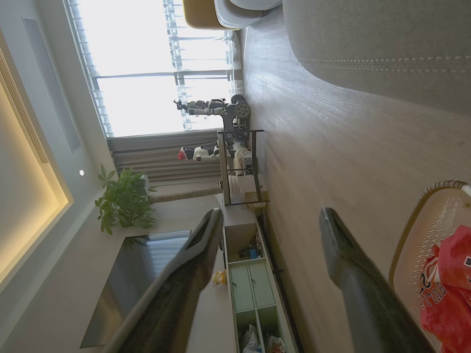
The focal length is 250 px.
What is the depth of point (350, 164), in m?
0.916
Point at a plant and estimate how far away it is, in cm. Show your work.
Position in the image: (124, 204)
Opposite edges: (95, 201), (146, 192)
Apparent size = sqrt((146 - 95)^2 + (201 - 192)^2) = 52 px
Real size ≈ 74.6 cm
Distance = focal length * real size / apparent size = 250 * 74.6 / 52 = 358.7 cm
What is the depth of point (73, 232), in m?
3.284
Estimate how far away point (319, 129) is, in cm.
115.9
